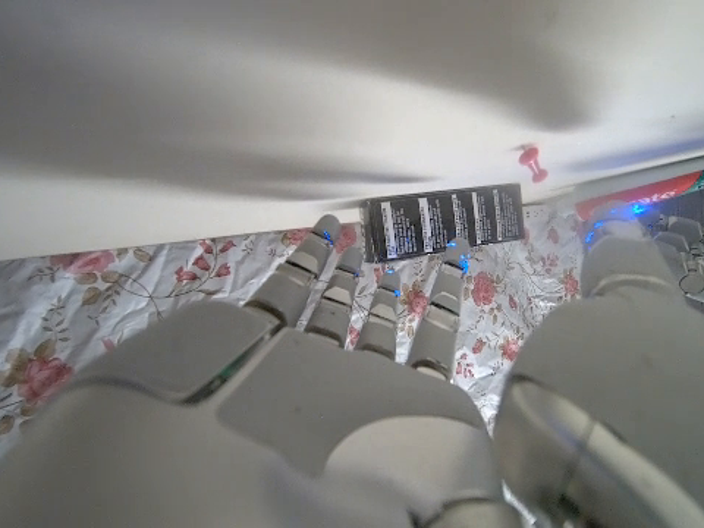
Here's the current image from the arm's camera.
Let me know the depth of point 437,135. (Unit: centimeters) Around 11.5 centimeters.
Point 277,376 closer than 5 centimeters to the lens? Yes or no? no
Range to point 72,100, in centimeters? Maybe 7.3 centimeters.
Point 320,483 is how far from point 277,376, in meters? That's roughly 0.020 meters.
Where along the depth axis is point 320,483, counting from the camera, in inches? The depth is 2.0 inches.
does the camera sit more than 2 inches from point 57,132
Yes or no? yes
